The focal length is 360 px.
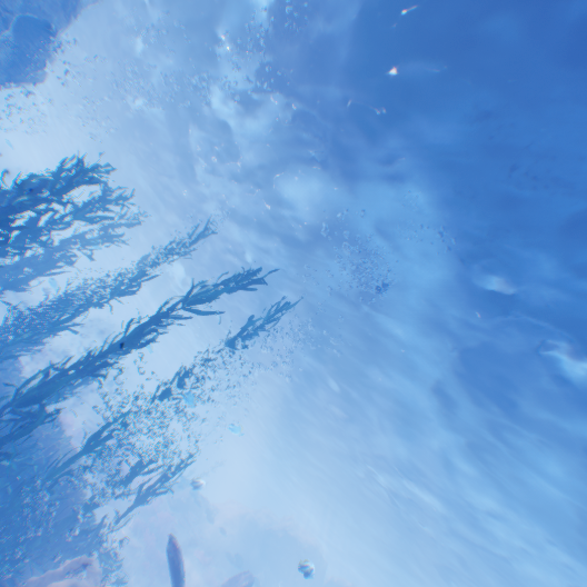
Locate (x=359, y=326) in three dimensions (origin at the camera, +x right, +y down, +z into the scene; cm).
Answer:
(287, 147, 1574)

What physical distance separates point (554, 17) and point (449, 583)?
29.5m

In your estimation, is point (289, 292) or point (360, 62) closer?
point (360, 62)

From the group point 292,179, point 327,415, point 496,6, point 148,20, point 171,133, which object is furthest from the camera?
point 327,415

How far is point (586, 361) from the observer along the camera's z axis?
9.52 meters

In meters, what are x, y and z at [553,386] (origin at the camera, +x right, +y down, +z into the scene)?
(7.45, 2.70, 10.55)

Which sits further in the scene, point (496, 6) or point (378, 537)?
point (378, 537)

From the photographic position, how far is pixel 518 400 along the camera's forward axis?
460 inches

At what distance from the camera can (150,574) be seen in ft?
60.6

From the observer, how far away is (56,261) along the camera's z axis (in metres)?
11.3

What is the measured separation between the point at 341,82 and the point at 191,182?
1207 centimetres

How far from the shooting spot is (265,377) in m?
28.4

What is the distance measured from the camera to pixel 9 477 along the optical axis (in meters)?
7.56

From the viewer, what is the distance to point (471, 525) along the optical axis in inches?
689

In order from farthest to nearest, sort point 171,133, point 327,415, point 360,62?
1. point 327,415
2. point 171,133
3. point 360,62

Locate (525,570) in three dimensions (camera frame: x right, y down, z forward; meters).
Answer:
(10.53, 12.67, 16.23)

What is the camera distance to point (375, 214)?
471 inches

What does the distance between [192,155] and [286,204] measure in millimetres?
6899

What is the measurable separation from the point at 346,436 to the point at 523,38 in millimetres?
21085

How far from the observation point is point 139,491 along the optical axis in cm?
951

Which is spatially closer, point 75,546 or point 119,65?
point 75,546

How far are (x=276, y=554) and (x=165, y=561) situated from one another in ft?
37.3

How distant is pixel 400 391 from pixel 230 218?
12111mm
